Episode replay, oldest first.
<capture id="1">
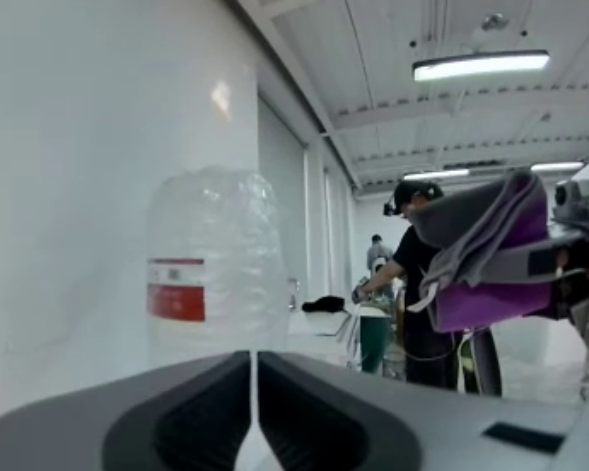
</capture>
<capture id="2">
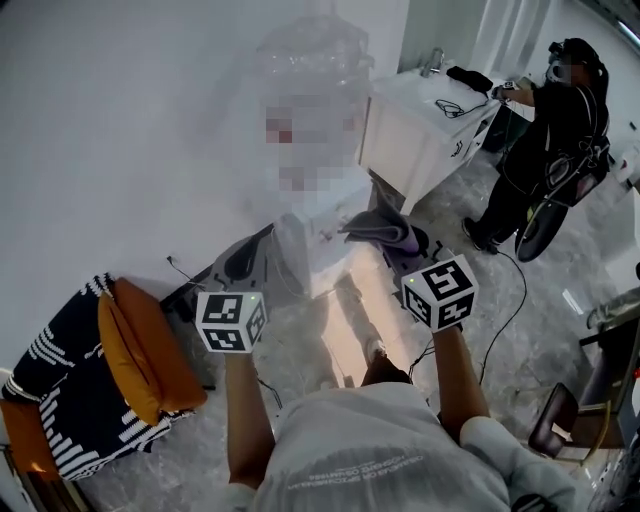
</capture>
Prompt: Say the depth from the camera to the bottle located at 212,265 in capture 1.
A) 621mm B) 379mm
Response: B

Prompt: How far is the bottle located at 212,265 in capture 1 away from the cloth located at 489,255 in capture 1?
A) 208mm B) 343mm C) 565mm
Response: B

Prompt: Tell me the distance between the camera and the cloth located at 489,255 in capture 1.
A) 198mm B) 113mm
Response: A

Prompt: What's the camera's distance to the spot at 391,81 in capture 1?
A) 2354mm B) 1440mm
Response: A

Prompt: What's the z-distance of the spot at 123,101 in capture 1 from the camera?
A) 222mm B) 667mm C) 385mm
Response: B

